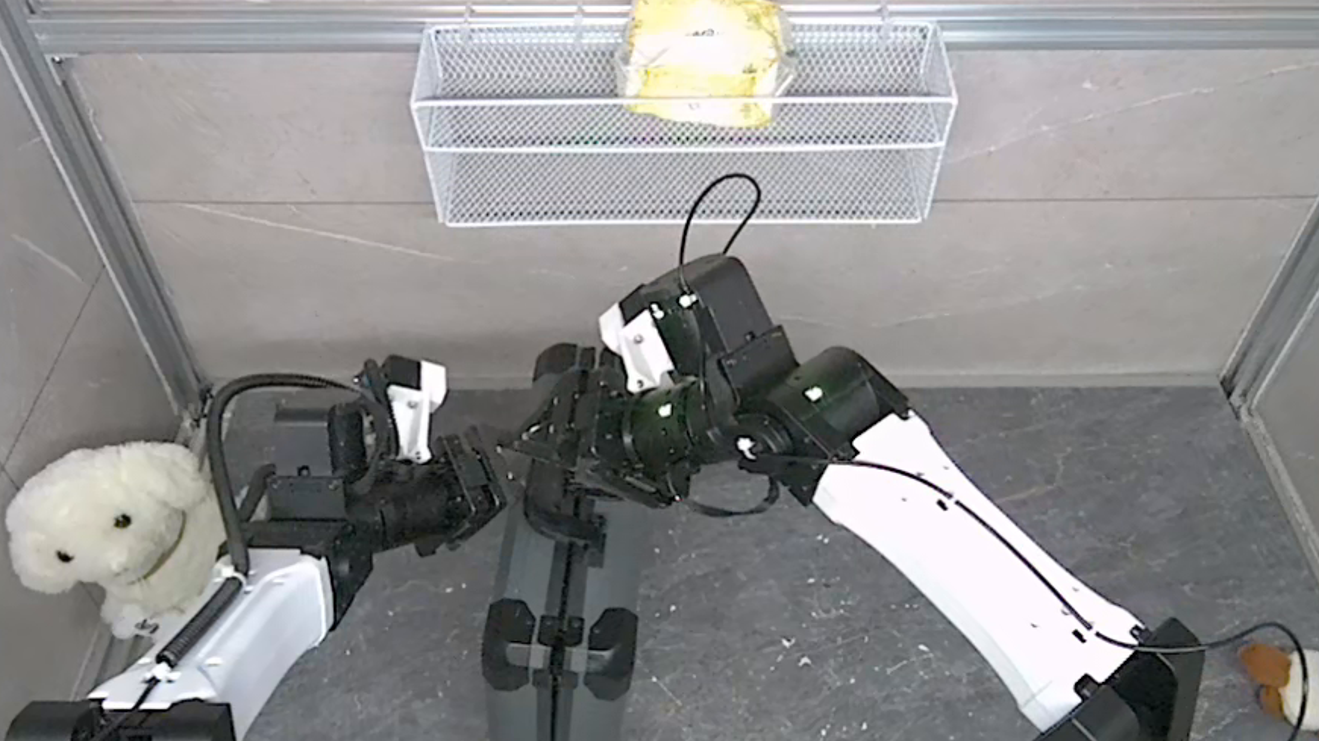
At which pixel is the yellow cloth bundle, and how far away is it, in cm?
(699, 50), 87.1 cm
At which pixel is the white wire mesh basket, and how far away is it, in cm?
(510, 121), 91.8 cm
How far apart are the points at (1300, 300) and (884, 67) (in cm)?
53.6
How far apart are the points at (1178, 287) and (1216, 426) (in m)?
0.16
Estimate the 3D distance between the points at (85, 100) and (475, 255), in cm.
37.5
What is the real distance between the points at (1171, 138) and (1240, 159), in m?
0.08
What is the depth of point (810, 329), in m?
1.21
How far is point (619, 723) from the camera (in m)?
0.95
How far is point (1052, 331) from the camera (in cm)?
121.5
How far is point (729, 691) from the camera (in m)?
0.99
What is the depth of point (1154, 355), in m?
1.25
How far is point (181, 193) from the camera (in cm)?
108.0
